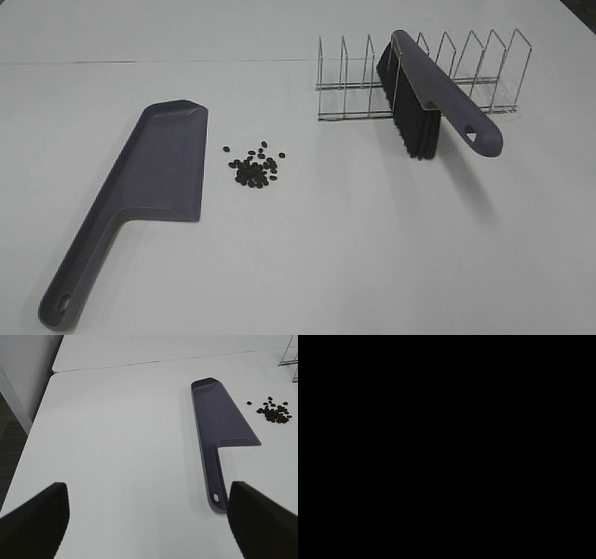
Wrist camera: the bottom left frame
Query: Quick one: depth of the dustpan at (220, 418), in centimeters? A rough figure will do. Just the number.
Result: 48
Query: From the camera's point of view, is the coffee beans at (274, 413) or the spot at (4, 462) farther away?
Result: spot at (4, 462)
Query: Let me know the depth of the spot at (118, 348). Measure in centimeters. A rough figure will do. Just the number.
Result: 68
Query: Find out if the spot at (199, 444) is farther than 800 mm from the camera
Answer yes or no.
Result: no
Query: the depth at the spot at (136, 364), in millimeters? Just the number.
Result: 618
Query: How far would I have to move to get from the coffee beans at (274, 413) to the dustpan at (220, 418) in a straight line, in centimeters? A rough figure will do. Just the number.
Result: 9
